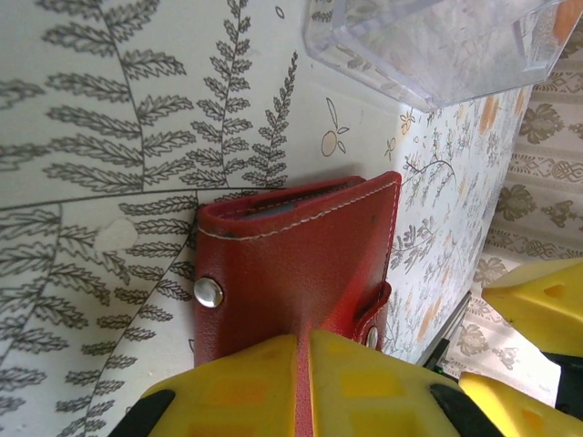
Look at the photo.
Question: Estimate how far from the lens the fern-print desk at (x=110, y=137) is. I need it in centimetres. Number only.
Answer: 5.5

Question: What's the z-distance of the spot at pixel (x=556, y=187) from the camera in centimetres? Number only.
Answer: 60.0

Question: Checking: how far is the spot at pixel (x=361, y=94) from my camera right now in centimetres? Number only.
Answer: 11.6

Question: Which object, the spot at pixel (x=211, y=87) or the spot at pixel (x=489, y=177), has more distance to the camera?
Answer: spot at pixel (x=489, y=177)

Question: how far away is the fern-print desk at (x=110, y=137) from the spot at pixel (x=361, y=94)
I need it in centimetres. Number only.
Answer: 8.4

Question: How far off is the spot at pixel (x=291, y=330) from whoever took this picture in centimetres? Number only.
Answer: 8.9

Question: Estimate the distance between the camera and the spot at pixel (x=209, y=174). I need it in centimetres. Number only.
Answer: 7.4

